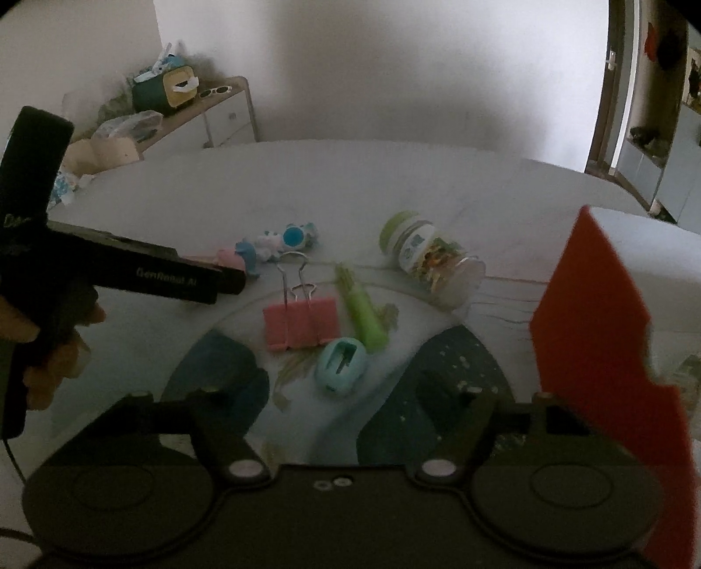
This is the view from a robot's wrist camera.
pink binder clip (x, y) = x=300, y=324
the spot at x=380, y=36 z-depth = 763 mm.
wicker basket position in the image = Not in frame.
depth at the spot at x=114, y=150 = 556 mm.
